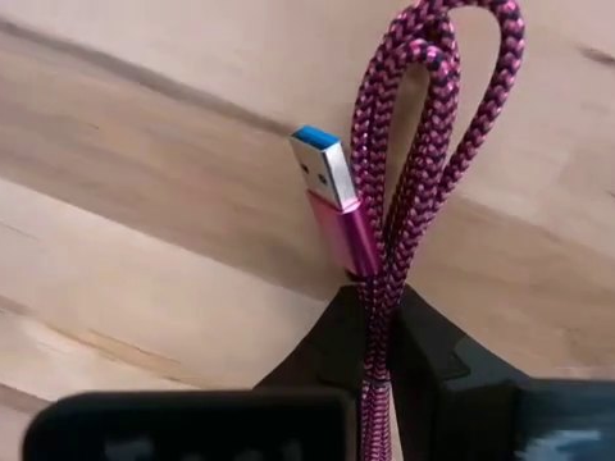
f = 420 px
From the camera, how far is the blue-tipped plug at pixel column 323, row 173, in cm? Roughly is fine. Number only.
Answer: 8
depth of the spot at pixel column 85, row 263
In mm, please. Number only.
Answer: 141
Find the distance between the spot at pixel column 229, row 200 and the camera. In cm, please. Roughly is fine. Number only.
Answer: 12
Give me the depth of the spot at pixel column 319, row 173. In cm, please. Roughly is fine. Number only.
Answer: 9
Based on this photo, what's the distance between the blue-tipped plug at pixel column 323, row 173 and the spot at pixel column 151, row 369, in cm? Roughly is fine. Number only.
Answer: 12
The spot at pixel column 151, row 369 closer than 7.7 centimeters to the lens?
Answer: No
